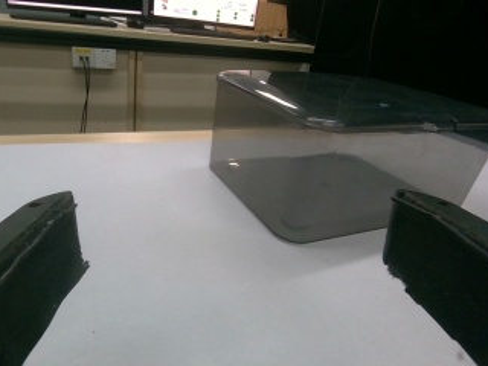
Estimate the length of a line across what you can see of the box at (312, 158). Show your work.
Physical size ≈ 25.5 cm
Opposite edges: (210, 149), (479, 173)
Apparent size = √((479 - 210)² + (173 - 149)²) = 270 px
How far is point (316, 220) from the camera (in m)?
0.249
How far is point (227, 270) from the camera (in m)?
0.223
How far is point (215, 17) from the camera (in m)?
1.754
